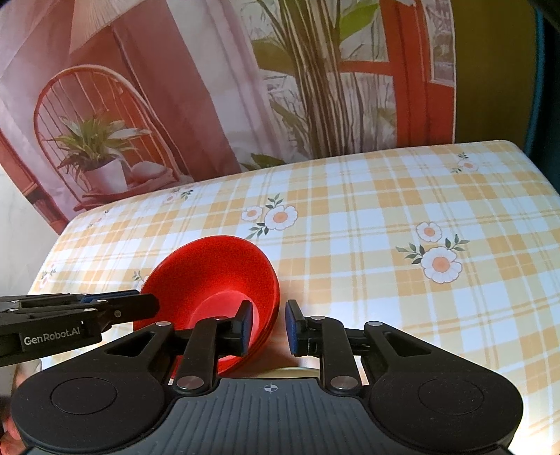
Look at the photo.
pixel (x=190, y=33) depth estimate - 27 centimeters
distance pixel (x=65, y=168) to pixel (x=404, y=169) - 74 centimeters
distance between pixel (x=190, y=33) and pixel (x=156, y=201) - 28 centimeters
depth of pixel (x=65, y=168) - 51 centimeters
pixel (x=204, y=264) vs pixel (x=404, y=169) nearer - pixel (x=204, y=264)
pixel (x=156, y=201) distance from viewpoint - 41 centimeters
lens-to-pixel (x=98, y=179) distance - 53 centimeters
